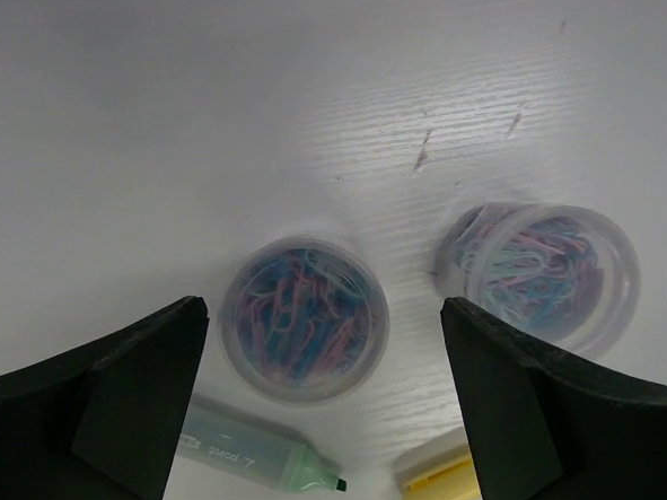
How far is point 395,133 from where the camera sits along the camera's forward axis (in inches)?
7.44

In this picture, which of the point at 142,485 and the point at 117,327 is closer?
the point at 142,485

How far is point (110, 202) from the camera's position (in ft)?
0.632

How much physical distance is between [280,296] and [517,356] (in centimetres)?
8.8

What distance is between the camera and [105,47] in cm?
18.6

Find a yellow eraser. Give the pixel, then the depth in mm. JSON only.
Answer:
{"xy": [438, 482], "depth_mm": 192}

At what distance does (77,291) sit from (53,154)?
0.199 feet

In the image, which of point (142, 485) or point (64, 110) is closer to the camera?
point (142, 485)

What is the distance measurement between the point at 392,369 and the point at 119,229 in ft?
0.447

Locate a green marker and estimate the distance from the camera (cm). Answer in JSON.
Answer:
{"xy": [252, 454], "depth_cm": 19.2}

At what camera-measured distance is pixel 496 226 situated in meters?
0.154

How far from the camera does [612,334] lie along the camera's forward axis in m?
0.192

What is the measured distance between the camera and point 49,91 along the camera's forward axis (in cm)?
18.8

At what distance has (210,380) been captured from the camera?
0.200 metres

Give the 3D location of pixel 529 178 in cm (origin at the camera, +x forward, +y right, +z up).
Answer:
(19.0, 8.5, 3.1)

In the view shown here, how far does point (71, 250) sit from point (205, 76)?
0.096m

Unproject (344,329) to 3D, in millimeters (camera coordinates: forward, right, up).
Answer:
(160, 4, -29)

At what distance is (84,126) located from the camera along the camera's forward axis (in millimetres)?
190
